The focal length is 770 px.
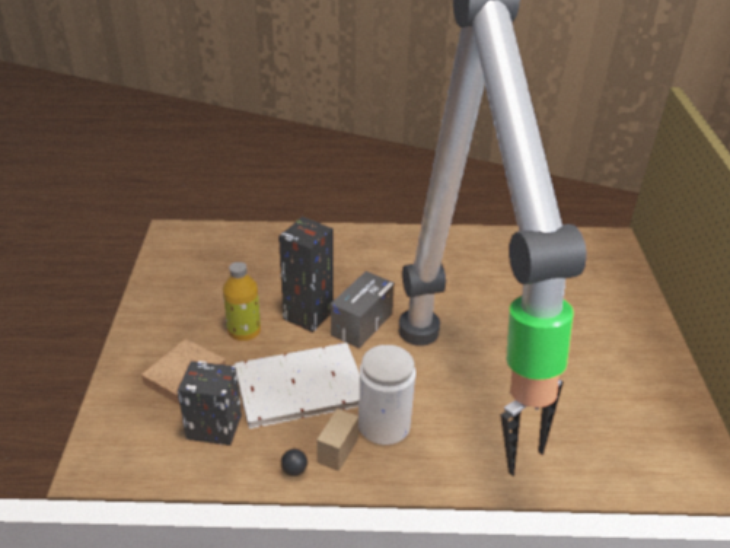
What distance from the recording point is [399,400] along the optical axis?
3.836 feet

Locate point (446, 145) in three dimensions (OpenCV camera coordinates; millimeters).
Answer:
(116, -184, 1105)

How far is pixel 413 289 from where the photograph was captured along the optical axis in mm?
1335

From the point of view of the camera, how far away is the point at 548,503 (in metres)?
1.155

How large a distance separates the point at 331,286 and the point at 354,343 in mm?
118

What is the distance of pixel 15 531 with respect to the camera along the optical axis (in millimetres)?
622

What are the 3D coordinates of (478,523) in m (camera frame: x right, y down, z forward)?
(0.093, 0.204, 0.626)

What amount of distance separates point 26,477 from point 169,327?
1.144 metres

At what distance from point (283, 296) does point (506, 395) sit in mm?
441

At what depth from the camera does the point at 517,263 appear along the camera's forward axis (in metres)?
0.852

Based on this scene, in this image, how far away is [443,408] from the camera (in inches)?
51.12

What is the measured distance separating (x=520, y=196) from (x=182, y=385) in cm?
60.2

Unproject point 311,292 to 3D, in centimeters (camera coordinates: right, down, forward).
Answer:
(-9.7, 3.3, 137.7)

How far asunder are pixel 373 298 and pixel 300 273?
142mm

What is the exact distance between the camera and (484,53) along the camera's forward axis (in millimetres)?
916

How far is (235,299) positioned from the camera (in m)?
1.354

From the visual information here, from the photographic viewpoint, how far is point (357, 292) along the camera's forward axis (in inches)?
55.57

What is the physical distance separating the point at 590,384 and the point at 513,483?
0.893ft
